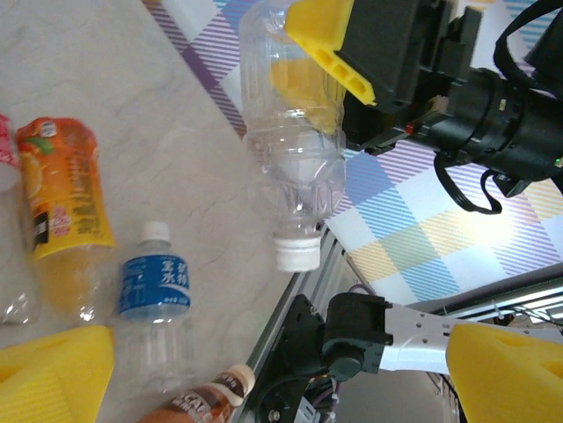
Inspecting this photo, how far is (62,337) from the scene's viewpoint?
81 millimetres

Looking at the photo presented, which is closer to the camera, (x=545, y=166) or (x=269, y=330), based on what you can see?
(x=545, y=166)

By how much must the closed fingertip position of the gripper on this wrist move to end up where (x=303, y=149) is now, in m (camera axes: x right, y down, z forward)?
(0.016, -0.073, 0.114)

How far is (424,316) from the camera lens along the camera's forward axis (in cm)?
39.4

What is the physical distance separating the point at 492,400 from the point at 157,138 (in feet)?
1.523

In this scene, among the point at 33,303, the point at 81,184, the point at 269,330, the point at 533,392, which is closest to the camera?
the point at 533,392

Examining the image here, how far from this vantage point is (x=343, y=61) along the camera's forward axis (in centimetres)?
17.5

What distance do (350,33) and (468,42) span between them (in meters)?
0.065

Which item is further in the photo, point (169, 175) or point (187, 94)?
point (187, 94)

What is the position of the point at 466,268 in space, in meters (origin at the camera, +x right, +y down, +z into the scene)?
(0.375, 0.110, 0.676)

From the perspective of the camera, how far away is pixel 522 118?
0.695 ft

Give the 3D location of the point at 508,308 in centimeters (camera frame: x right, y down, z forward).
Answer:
(44.3, 18.4, 65.4)

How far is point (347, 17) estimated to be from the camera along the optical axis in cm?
17.0

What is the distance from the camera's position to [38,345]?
77mm

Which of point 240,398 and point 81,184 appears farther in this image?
point 240,398

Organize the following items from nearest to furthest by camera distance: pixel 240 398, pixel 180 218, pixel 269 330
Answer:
1. pixel 240 398
2. pixel 180 218
3. pixel 269 330

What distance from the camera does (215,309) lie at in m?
0.419

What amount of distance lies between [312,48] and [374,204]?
531 mm

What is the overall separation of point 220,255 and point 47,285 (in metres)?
0.221

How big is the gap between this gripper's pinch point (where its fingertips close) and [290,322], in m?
0.425

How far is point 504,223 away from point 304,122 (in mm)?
568

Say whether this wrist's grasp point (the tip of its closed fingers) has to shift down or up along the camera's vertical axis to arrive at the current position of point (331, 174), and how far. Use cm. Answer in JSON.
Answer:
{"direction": "up", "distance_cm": 5.8}

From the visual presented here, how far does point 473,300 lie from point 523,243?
0.150 metres

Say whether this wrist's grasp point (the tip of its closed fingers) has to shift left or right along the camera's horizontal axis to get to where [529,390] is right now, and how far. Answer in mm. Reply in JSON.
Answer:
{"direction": "right", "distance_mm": 47}

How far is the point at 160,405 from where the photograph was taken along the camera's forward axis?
29.5cm

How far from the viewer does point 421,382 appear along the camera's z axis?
2.473 feet

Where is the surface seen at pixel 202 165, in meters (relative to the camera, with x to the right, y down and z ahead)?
(-0.109, -0.070, 0.513)
